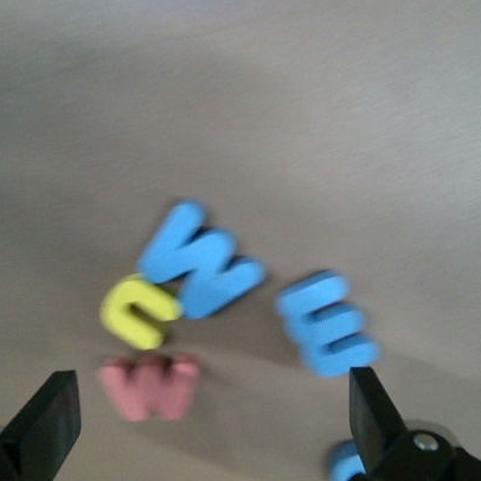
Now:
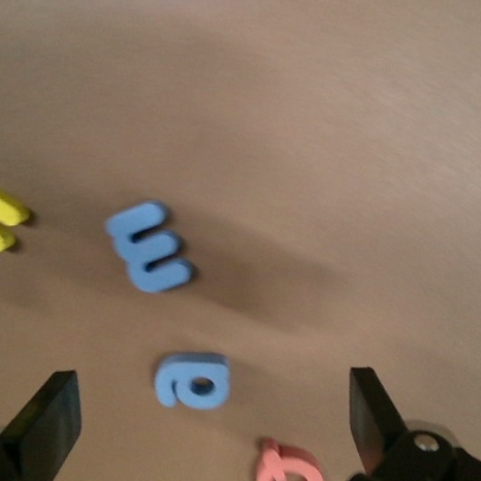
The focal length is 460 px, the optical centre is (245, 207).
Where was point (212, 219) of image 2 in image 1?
[396, 292]
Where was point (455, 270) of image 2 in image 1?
out of view
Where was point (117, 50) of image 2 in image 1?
[285, 110]
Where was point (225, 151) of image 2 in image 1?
[411, 214]
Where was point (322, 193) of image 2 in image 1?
out of view
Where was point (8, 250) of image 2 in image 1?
[159, 341]
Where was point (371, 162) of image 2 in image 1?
out of view
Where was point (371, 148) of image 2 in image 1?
out of view
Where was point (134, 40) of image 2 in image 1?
[304, 98]
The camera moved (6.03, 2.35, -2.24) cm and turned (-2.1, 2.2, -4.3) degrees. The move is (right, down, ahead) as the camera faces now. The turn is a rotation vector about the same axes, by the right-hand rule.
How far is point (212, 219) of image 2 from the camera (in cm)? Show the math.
Match in image 1: (396, 292)
Lens distortion: small
With the camera's turn undone = (396, 292) rotated by (2.1, -2.2, 4.3) degrees = (370, 284)
Disparity in x = 370 - 212 = 158 px
Pixels from centre = 370 - 245 = 125 px
Depth = (focal length * move right - pixels from centre * move ahead) / disparity = (460 * 6.03 - 125 * (-2.24)) / 158 = (2773.8 - (-280)) / 158 = 3053.8 / 158 = 19.3 cm
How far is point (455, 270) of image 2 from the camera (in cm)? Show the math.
Match in image 1: out of view, so can't triangulate
Depth by eye: about 19.4 cm
